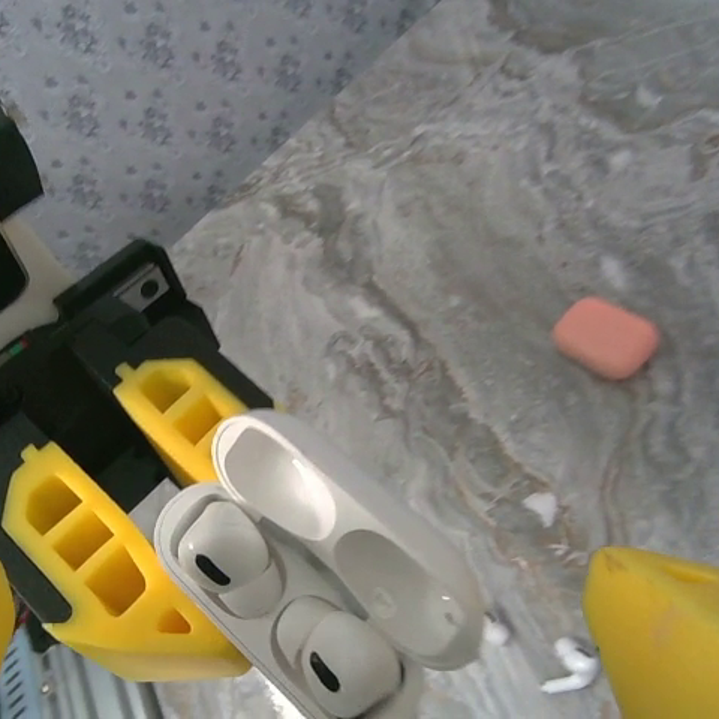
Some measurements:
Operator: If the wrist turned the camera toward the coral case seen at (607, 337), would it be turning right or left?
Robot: right
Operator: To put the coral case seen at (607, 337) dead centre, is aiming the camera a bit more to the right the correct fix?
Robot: yes
